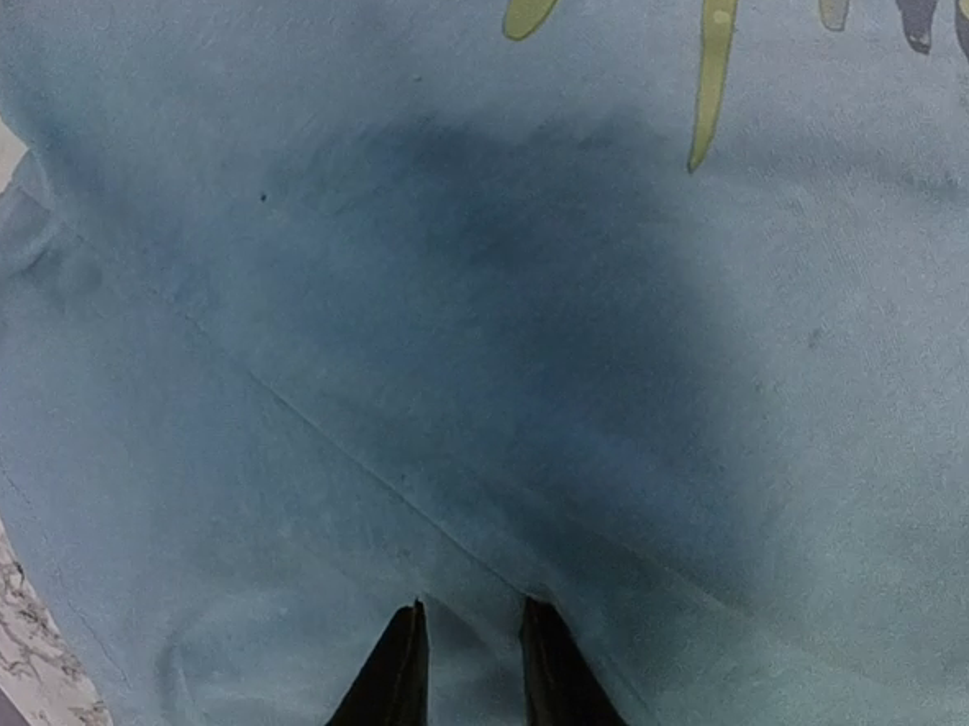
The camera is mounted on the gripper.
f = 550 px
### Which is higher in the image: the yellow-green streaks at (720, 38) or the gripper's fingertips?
In the image, the yellow-green streaks at (720, 38) appears higher than the gripper's fingertips.

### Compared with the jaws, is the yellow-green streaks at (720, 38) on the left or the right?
Right, no doubt.

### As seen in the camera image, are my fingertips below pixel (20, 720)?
No.

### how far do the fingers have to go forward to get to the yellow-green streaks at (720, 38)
Still 0.4 inches.

